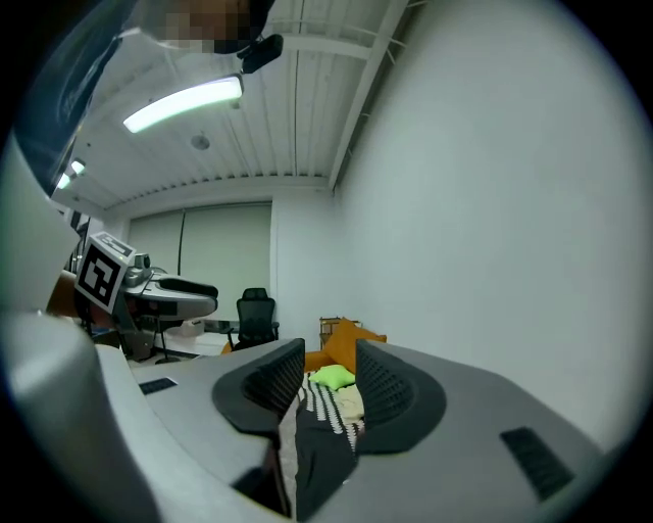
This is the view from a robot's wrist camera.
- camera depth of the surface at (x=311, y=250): 2.50 metres
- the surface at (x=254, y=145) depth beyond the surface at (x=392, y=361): 1.68 metres
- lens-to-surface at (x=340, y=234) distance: 2.57 metres
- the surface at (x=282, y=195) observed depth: 2.55 metres
